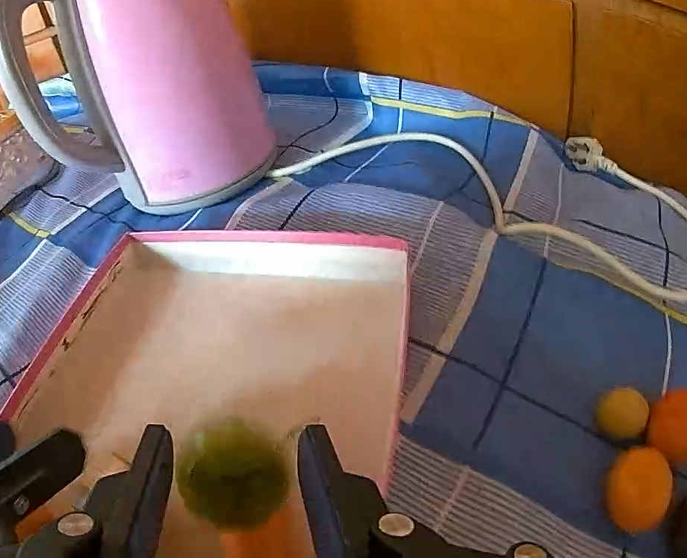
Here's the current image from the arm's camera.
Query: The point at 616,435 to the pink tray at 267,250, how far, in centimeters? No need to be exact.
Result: ~22 centimetres
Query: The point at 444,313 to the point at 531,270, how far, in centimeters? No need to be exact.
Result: ~6 centimetres
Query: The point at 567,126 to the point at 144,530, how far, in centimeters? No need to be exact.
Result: ~43 centimetres
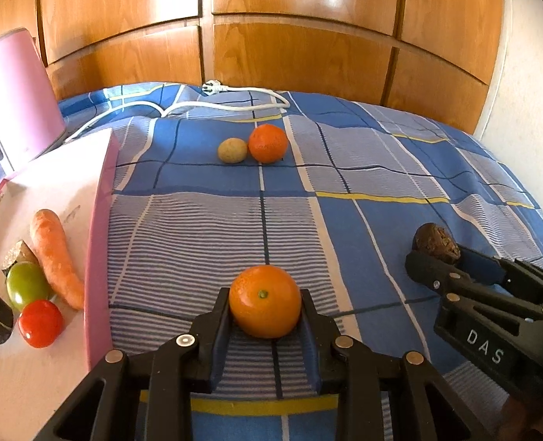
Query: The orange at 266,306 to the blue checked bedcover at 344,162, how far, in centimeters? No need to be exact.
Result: ~19 centimetres
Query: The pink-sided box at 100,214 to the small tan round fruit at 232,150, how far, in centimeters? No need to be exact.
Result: ~13 centimetres
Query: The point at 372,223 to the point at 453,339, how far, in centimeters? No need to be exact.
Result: ~12 centimetres
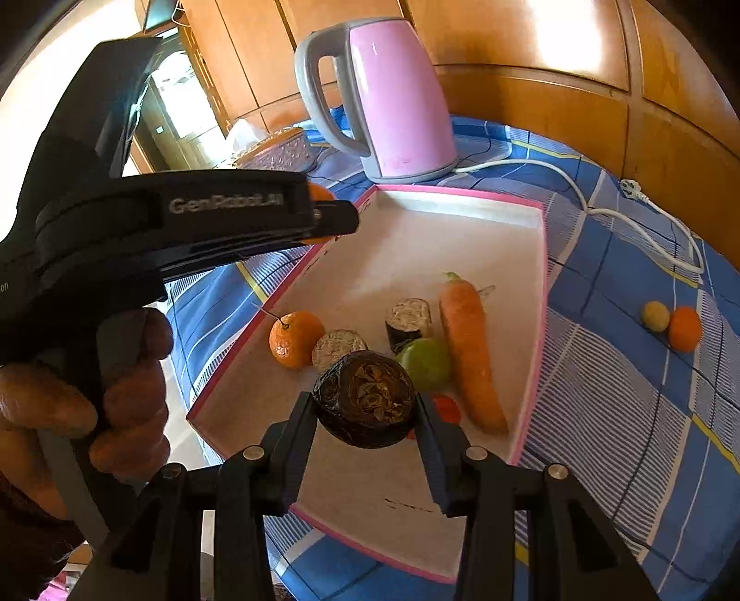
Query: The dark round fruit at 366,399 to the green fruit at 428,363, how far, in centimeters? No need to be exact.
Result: ~5 centimetres
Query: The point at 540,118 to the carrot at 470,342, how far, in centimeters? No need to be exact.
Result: ~42 centimetres
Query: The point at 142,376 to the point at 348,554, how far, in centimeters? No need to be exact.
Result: ~13 centimetres
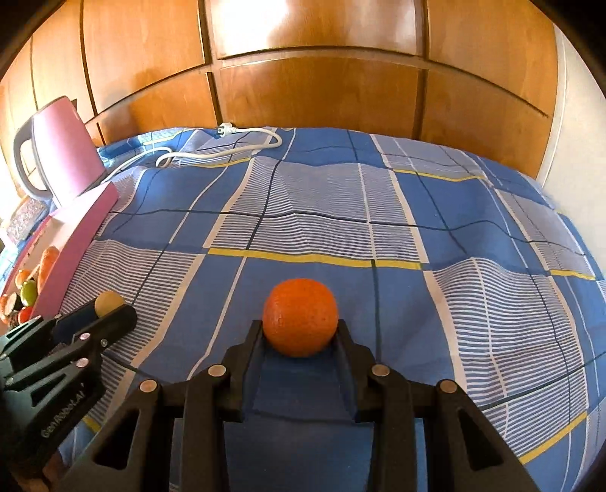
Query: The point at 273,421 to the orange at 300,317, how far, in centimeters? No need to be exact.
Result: ~5 centimetres
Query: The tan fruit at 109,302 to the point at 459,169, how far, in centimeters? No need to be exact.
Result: ~41 centimetres
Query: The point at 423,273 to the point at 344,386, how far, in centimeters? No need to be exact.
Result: ~10 centimetres
